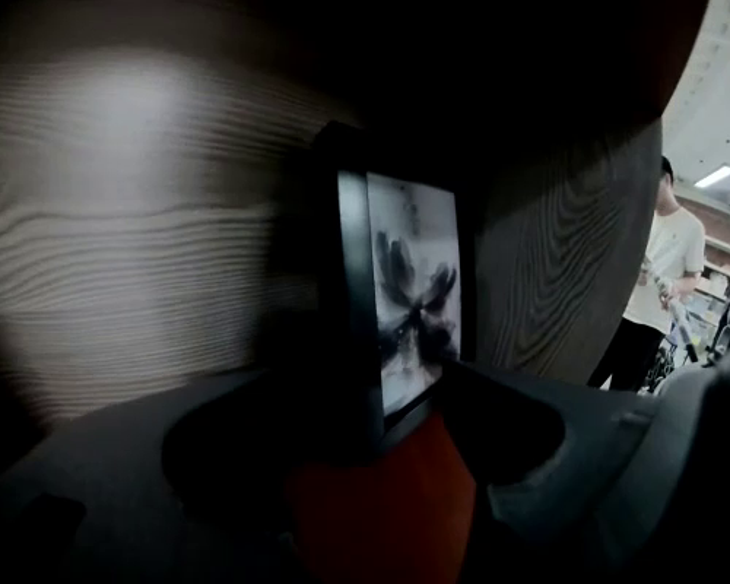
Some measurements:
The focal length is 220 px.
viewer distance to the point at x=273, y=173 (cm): 7.5
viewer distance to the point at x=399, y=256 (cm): 9.3
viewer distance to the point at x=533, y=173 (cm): 10.0
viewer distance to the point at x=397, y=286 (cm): 9.4
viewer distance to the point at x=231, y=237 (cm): 7.1
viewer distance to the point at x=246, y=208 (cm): 7.1
